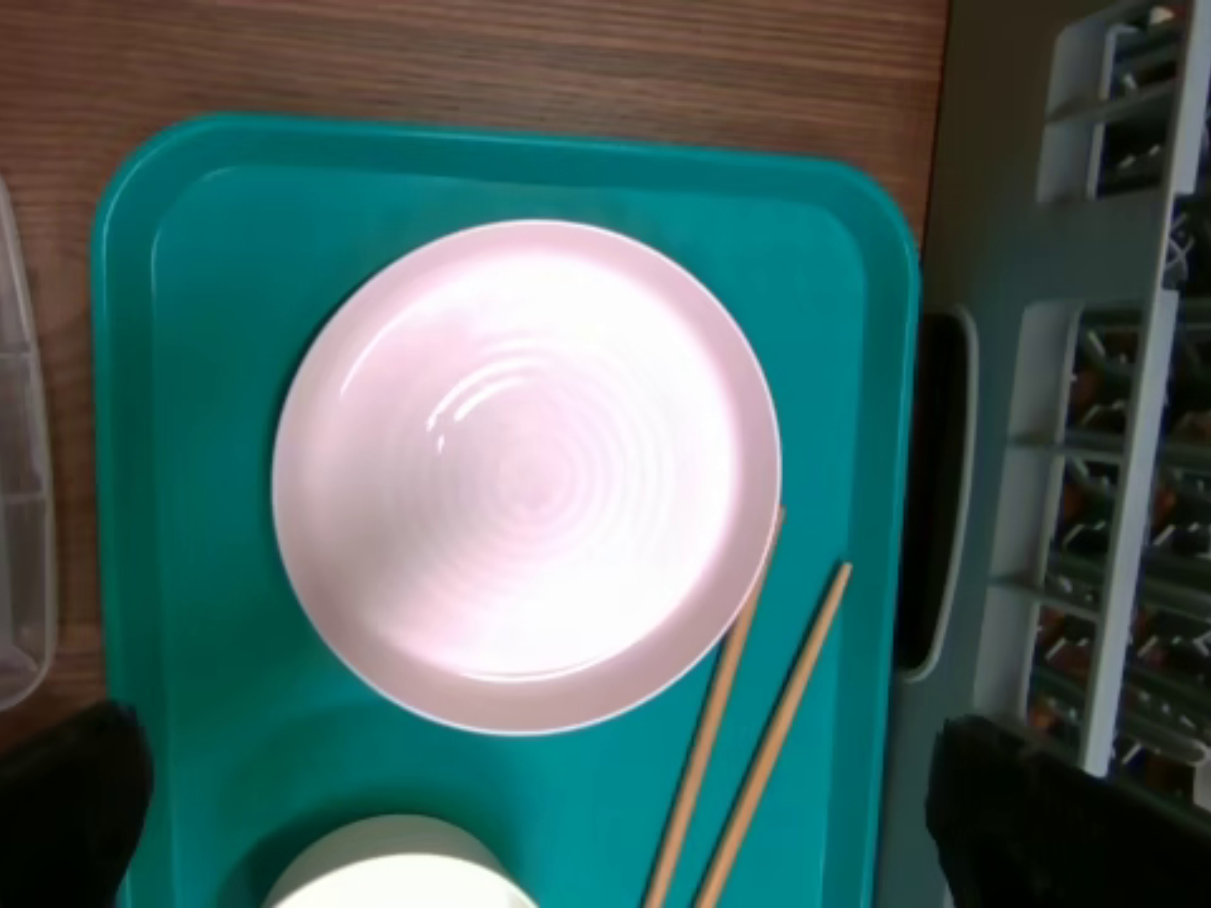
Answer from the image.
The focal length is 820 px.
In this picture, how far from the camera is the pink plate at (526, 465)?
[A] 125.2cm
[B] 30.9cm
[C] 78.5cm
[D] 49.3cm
[B]
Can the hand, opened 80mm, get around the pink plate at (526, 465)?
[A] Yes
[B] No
[B]
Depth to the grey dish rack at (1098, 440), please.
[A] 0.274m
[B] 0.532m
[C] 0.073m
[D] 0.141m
[A]
